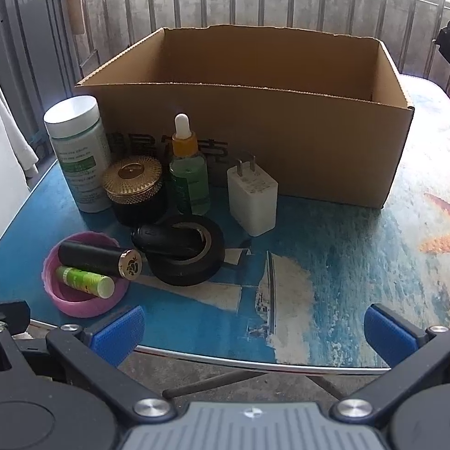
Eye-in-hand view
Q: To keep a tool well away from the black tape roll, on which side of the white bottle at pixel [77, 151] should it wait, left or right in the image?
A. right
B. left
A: B.
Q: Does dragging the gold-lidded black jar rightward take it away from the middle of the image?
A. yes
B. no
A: B.
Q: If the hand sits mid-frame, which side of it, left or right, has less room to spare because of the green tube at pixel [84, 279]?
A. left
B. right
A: A.
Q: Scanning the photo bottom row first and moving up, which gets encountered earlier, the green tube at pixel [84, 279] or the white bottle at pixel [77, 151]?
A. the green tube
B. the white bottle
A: A.
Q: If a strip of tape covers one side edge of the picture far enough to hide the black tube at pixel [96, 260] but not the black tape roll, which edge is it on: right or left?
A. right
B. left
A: B.
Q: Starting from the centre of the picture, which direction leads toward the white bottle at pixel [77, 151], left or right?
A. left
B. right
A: A.
